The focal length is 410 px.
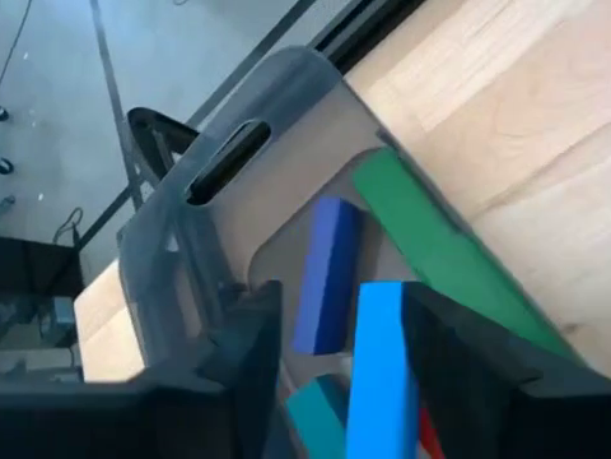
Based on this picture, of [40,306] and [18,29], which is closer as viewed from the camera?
[40,306]

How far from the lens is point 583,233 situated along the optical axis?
162 mm

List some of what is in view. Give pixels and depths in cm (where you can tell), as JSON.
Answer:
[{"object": "dark blue bar", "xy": [325, 274], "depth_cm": 19.5}, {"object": "bright blue bar", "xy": [382, 369]}, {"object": "clear bin", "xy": [274, 102]}, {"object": "green bar", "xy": [439, 255], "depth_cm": 16.7}]

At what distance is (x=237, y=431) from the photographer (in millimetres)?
63

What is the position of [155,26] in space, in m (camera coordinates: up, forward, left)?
(1.043, 2.109, 0.769)

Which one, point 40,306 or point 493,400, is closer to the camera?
point 493,400

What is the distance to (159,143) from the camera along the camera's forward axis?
0.299 metres

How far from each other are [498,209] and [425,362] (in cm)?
11.7

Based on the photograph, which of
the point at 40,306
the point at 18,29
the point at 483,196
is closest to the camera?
the point at 483,196

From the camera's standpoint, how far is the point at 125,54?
88.25 inches

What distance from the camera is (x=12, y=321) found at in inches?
67.67

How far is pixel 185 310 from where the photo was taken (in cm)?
26.5

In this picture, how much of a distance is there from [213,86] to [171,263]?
1630mm

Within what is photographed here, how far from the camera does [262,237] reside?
0.258 m

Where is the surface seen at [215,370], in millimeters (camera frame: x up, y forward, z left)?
(-21, 62, 14)

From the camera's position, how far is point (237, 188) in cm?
27.6

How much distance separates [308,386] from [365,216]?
0.090 m

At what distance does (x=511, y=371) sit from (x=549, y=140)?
0.147 metres
